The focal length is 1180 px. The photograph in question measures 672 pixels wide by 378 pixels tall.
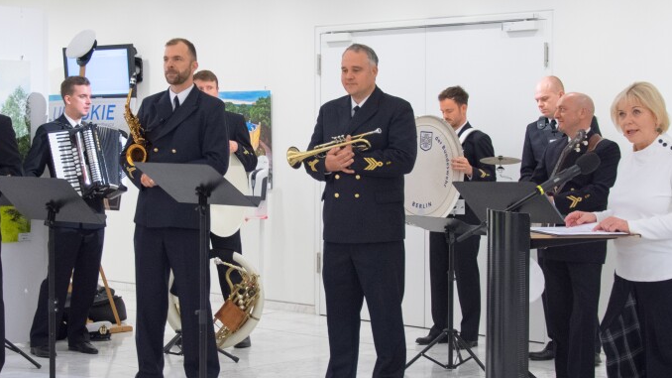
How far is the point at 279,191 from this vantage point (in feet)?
33.7

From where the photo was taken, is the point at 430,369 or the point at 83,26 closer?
the point at 430,369

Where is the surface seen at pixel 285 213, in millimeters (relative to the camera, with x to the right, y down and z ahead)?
(-433, 214, 10225)

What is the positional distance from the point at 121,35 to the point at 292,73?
223 cm

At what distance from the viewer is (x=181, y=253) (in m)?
6.27

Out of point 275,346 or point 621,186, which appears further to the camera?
point 275,346

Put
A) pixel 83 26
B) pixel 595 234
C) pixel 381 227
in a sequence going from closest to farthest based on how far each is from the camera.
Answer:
pixel 595 234, pixel 381 227, pixel 83 26

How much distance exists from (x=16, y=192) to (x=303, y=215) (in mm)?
4571

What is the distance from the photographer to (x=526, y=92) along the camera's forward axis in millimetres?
8690

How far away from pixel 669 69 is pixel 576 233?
3.96 m

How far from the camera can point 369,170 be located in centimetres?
594

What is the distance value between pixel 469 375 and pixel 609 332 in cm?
251

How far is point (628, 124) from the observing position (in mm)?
4762

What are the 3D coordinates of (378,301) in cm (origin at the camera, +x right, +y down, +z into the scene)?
(22, 58, 612)

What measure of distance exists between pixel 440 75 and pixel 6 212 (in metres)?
3.45

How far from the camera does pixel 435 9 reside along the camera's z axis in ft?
30.3

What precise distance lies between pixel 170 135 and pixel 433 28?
353cm

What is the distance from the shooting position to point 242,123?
26.0 feet

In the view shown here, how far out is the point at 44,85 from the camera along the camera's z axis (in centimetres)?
819

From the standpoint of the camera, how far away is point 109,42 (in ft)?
38.0

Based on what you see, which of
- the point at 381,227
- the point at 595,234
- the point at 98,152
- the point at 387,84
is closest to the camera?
the point at 595,234

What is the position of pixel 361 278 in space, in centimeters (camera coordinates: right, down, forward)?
(13, 46, 616)

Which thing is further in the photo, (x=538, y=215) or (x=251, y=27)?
(x=251, y=27)
